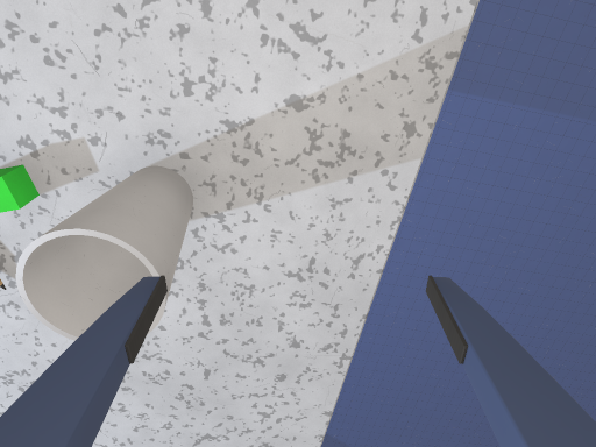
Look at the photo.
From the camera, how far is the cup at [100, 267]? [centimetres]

around 23.4 centimeters

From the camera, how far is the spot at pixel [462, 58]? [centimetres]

around 109.7 centimeters

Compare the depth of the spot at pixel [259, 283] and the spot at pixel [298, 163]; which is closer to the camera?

the spot at pixel [298, 163]

